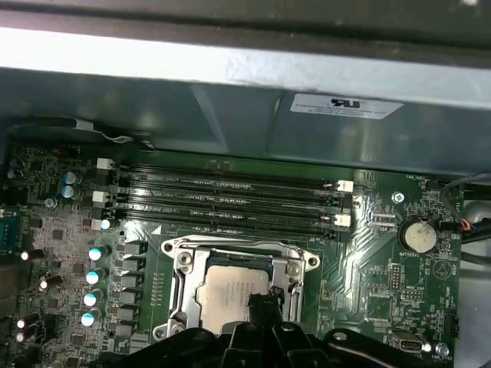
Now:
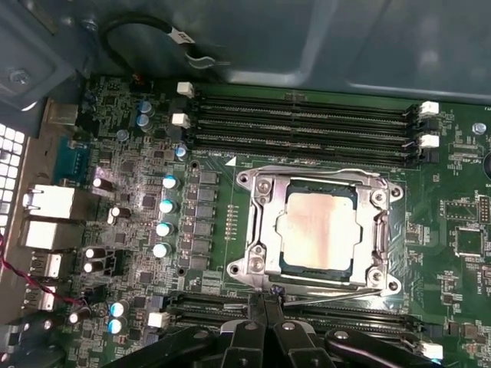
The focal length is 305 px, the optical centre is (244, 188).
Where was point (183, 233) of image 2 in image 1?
[112, 299]
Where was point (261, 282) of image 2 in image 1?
hidden
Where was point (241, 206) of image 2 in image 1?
[166, 274]
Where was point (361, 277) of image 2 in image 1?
hidden
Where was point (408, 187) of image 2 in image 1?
[326, 256]
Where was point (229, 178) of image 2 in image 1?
[155, 246]
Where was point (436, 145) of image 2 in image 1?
[348, 224]
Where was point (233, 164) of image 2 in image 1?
[159, 233]
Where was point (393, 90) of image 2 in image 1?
[314, 161]
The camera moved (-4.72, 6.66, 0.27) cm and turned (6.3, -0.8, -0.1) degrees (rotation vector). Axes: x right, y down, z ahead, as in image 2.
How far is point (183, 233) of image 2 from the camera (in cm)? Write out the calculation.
In image 1: (112, 299)
Lens distortion: small
Corrected for the turn = (112, 299) rotated by (-6.3, 0.8, 0.1) degrees = (111, 338)
Disparity in y = 338 - 233 = 105 px
Pixels from centre = 338 - 188 = 150 px
Depth = (focal length * move down - pixels from centre * move ahead) / disparity = (305 * 6.66 - 150 * 0.27) / 105 = (2031.3 - 40.5) / 105 = 1990.8 / 105 = 19.0 cm
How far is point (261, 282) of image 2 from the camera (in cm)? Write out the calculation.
In image 1: hidden, so can't triangulate
Depth ≈ 18.1 cm
